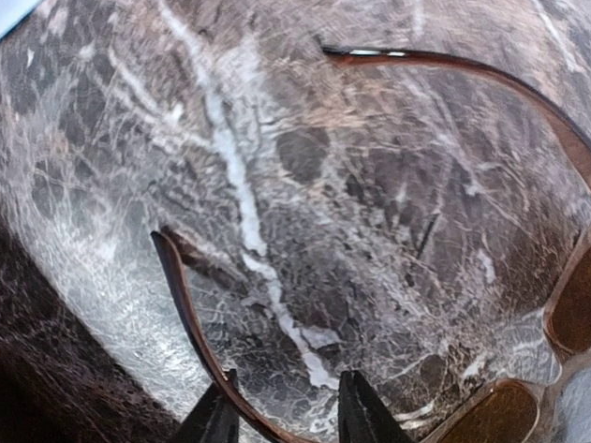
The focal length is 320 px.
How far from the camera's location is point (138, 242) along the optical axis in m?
0.09

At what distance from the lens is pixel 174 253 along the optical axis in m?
0.09

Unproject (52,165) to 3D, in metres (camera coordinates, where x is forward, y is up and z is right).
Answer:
(0.082, 0.018, -0.078)

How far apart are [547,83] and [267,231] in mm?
130

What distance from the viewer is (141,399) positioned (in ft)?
0.32

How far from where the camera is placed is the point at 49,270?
0.286ft

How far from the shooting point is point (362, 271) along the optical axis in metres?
0.10

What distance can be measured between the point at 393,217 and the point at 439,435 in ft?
0.37

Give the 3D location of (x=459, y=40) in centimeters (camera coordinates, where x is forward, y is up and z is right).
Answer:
(9.2, 6.4, 5.8)

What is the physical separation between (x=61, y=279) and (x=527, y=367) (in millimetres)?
207

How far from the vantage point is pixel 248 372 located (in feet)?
0.33

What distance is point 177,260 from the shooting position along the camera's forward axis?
0.303 feet

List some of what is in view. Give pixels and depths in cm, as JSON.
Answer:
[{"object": "brown lens", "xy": [494, 413], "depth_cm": 12.4}]

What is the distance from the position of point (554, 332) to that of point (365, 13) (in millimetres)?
167

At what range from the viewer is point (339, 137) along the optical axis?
0.09m
